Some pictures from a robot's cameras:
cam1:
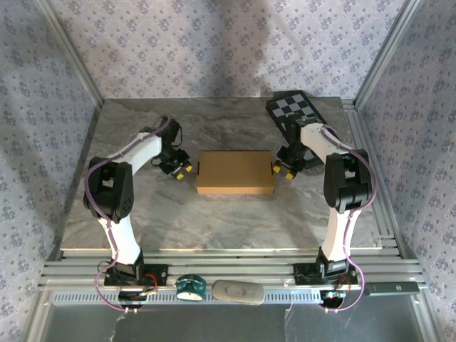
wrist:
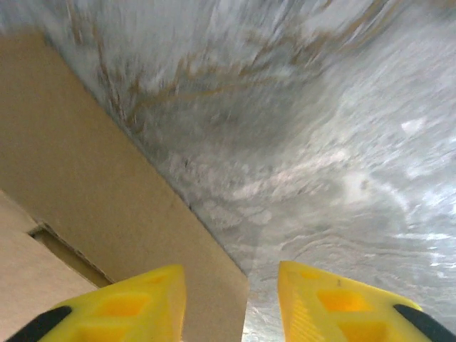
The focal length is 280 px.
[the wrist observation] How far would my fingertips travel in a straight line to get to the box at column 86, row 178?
About 6.0 centimeters.

